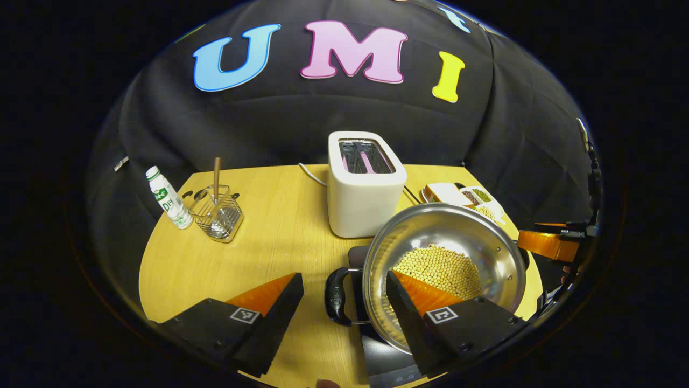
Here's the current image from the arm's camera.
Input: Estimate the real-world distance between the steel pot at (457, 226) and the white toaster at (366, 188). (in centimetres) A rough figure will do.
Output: About 19 cm.
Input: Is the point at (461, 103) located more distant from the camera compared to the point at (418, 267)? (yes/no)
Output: Yes.
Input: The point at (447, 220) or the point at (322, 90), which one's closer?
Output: The point at (447, 220).
